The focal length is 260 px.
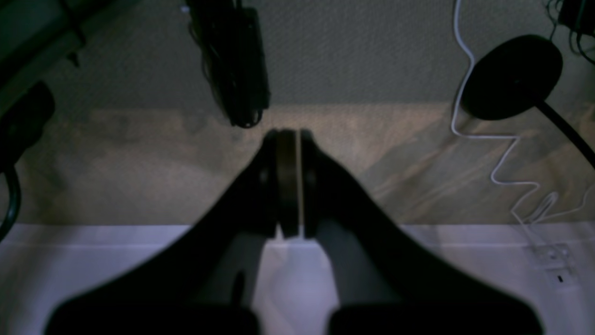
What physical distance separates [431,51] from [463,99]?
8.4cm

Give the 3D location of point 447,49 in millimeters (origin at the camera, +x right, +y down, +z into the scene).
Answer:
(164, -129, 280)

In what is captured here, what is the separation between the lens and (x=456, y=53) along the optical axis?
0.930 ft

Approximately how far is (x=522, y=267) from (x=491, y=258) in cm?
5.7

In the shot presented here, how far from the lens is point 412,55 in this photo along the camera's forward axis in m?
0.283

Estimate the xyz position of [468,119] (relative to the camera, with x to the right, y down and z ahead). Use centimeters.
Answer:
(22.7, -6.4, 34.1)

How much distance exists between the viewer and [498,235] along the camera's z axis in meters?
0.504

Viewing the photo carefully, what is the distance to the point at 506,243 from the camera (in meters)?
0.497

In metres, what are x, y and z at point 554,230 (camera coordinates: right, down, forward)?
(0.516, 0.126, 0.511)

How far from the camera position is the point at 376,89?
1.014 feet

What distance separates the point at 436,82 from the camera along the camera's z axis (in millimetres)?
306

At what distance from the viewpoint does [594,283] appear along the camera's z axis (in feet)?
1.522

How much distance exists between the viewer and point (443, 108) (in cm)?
33.1

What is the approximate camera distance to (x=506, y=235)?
1.655 feet
